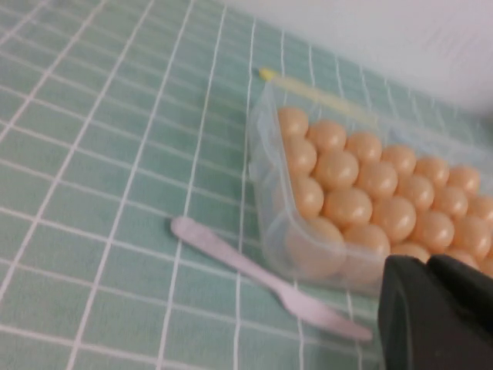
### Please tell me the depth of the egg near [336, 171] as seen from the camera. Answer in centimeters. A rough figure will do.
43cm

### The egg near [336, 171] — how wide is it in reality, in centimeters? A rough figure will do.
4cm

